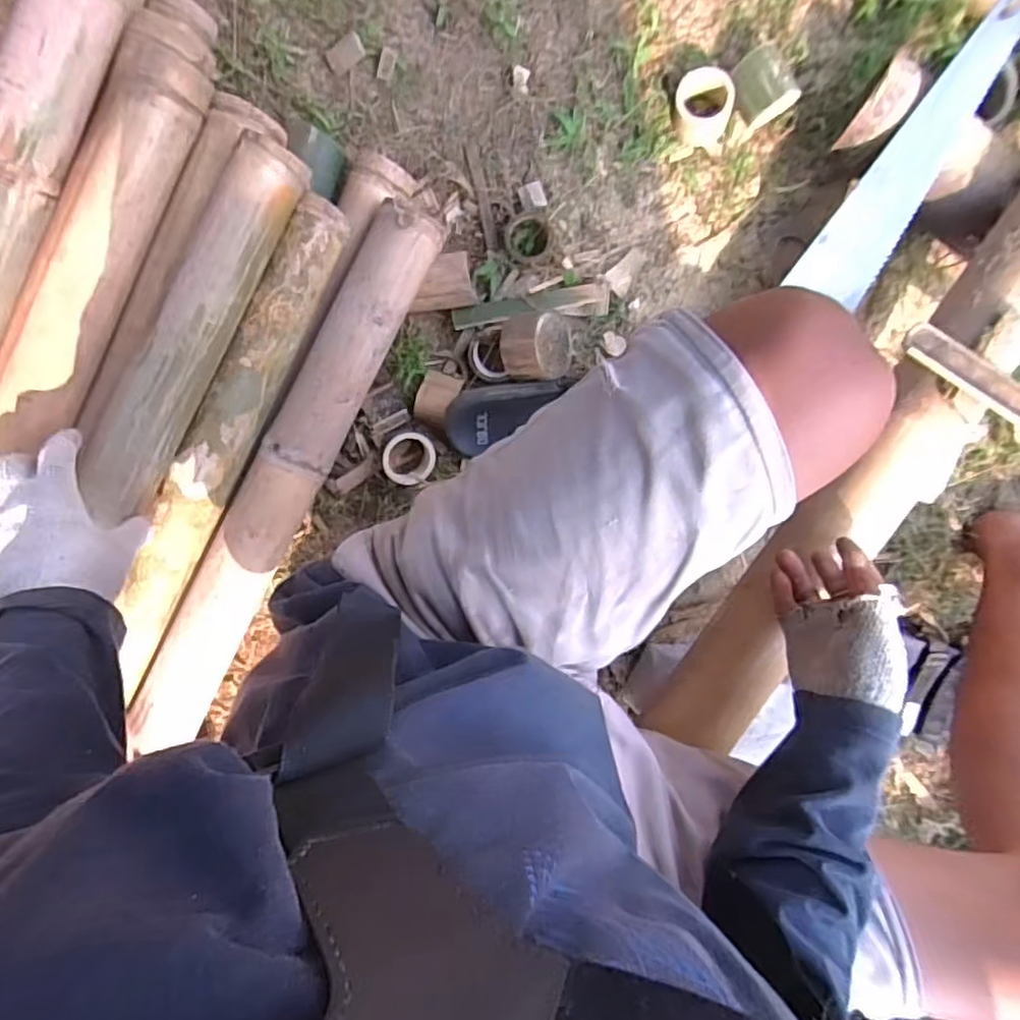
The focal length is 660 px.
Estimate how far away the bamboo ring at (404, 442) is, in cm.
75.3
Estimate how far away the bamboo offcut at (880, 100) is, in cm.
66.4
